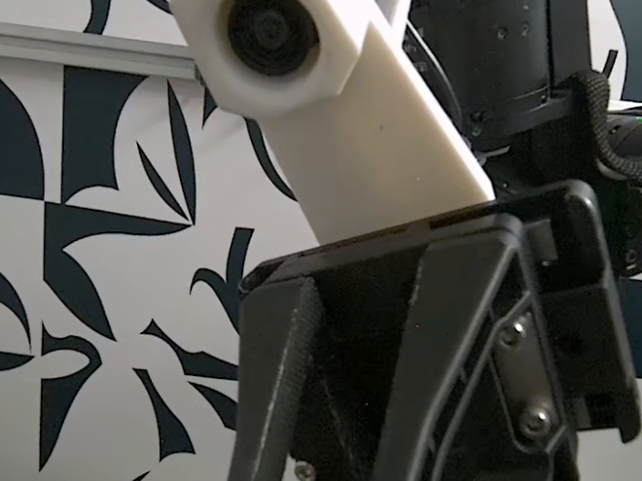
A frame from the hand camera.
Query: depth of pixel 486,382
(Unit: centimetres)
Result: 14.5 cm
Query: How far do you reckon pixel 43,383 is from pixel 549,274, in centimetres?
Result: 70.8 cm
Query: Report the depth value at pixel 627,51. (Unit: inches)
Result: 26.2 in
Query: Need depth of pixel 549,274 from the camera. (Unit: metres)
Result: 0.162 m
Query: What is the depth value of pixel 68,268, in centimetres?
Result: 72.2 cm
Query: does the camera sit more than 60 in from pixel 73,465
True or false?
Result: false
